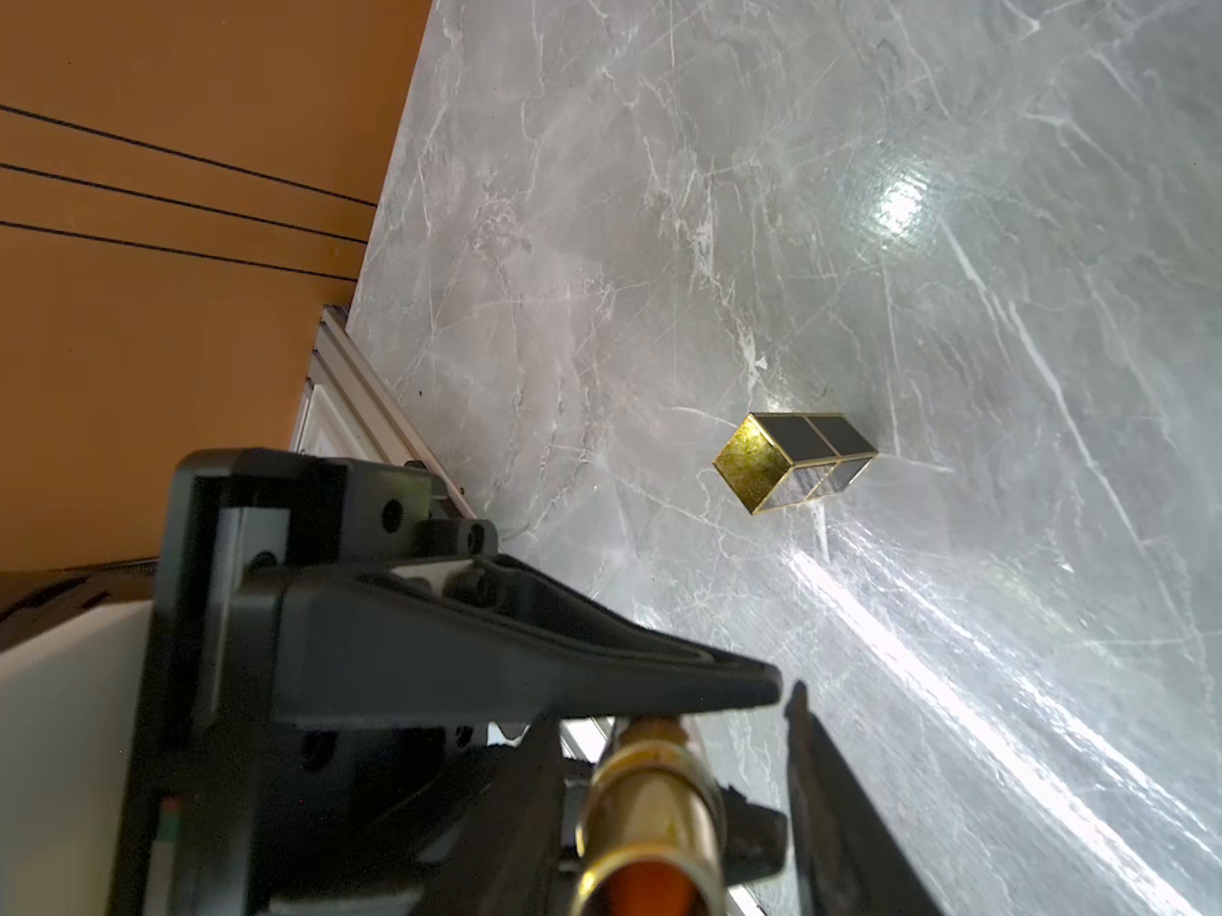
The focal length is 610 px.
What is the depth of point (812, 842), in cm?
7.7
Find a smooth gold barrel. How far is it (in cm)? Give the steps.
Position in the image: (654, 807)
Edge pixels: (577, 835), (723, 835)
Span in pixels = 723 - 577 = 146 px
Physical span ~ 2.0 cm
Depth = focal length * physical span / span in pixels = 610 * 2.0 / 146 = 8.4 cm
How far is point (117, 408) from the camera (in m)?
0.493
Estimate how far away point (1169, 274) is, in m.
0.190
